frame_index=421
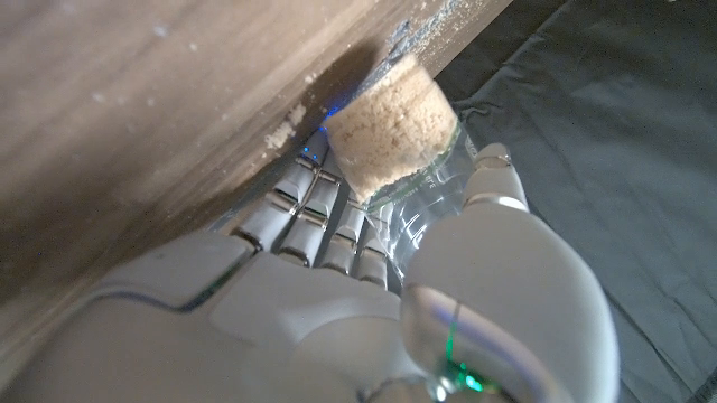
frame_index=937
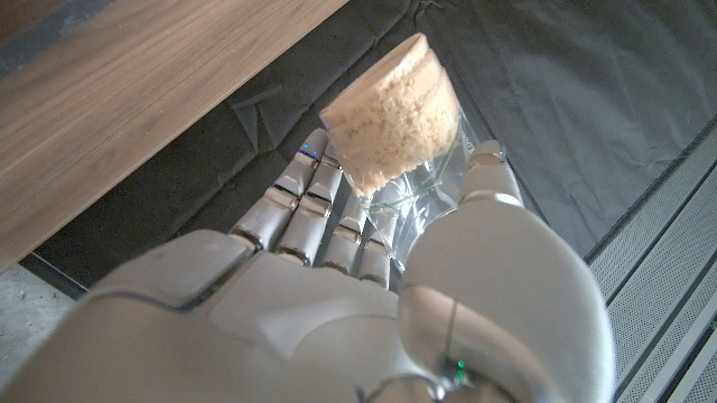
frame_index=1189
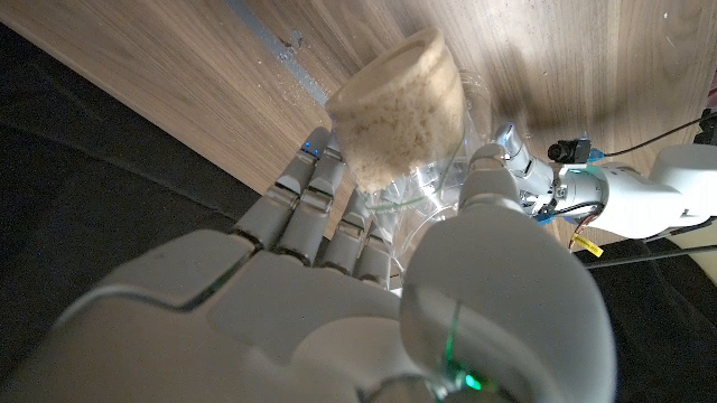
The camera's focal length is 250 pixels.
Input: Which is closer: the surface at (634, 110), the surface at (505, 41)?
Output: The surface at (505, 41) sits closer.
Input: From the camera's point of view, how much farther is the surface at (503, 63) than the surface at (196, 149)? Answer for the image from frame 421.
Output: Approximately 39.8 cm.
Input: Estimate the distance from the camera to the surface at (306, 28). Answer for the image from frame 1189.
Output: I'd say 31.5 cm.
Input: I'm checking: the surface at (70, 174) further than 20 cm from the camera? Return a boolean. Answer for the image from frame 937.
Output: True
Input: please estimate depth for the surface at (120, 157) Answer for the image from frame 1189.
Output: 38.8 cm or so.
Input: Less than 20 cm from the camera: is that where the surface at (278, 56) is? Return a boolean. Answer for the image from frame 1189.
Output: False
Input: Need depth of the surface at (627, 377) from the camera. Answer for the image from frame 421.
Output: Roughly 50.8 cm.
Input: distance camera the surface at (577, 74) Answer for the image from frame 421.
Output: Around 49.5 cm.
